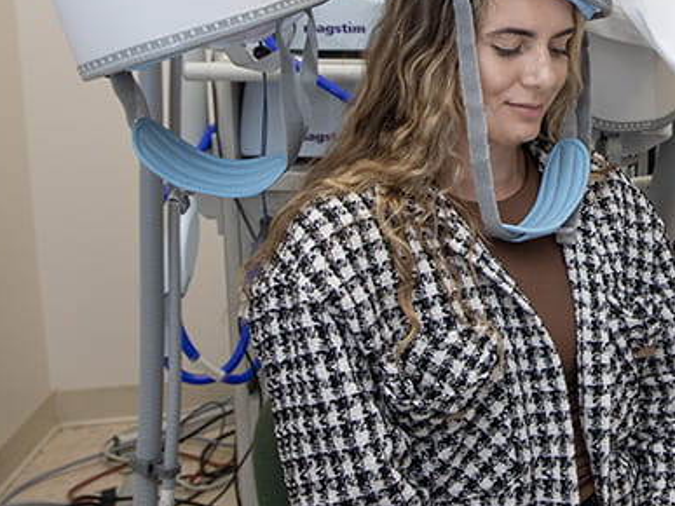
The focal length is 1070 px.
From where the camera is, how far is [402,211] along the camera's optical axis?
106 centimetres

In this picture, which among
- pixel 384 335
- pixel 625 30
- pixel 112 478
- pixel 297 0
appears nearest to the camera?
pixel 297 0

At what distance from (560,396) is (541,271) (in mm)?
143

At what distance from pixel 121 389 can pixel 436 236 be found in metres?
2.00

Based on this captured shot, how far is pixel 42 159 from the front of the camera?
2.75 metres

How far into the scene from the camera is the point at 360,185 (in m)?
1.07

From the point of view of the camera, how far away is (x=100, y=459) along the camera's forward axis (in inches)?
108

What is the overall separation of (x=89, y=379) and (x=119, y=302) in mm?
226

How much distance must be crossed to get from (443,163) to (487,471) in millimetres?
315

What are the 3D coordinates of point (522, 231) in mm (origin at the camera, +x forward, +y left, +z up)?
(1052, -184, 21)

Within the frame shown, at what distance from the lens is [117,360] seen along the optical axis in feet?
9.48

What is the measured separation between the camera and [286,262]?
3.35 feet

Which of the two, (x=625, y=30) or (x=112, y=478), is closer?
(x=625, y=30)

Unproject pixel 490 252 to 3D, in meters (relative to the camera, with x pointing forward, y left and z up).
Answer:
(1.10, -0.16, 0.00)

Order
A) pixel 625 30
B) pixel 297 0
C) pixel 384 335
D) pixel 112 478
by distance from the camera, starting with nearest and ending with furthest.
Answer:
1. pixel 297 0
2. pixel 384 335
3. pixel 625 30
4. pixel 112 478

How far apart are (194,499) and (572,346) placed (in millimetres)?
1648

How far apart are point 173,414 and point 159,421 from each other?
2cm

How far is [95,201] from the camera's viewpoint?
109 inches

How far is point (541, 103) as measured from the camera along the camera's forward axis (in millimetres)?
1077

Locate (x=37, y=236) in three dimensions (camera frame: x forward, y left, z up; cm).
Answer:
(280, 71, 5)

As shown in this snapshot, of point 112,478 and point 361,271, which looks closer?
point 361,271

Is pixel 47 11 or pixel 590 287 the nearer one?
pixel 590 287

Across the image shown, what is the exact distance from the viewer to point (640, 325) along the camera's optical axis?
1.15 metres
